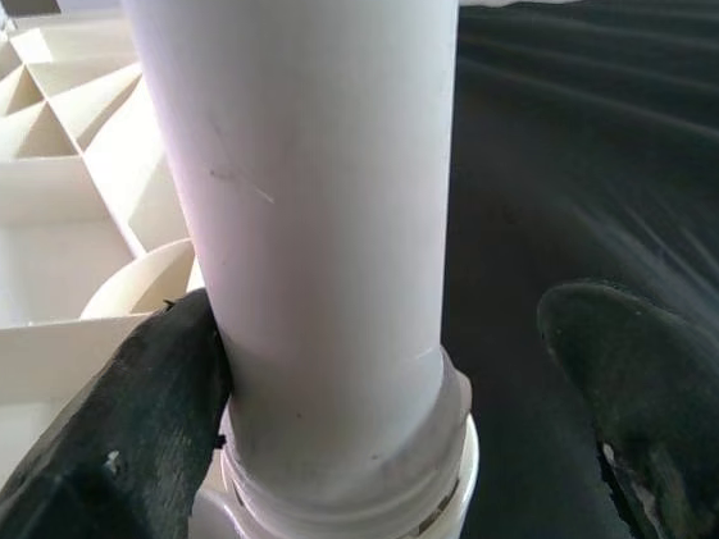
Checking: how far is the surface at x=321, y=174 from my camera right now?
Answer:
Around 0.062 m.
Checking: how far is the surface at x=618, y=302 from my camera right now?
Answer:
Around 0.080 m.
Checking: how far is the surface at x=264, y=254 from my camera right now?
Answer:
Around 0.068 m.
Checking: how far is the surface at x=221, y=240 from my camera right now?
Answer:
Around 0.070 m.
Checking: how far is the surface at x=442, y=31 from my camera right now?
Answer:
Around 0.062 m.
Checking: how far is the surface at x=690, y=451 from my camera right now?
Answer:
Around 0.063 m.
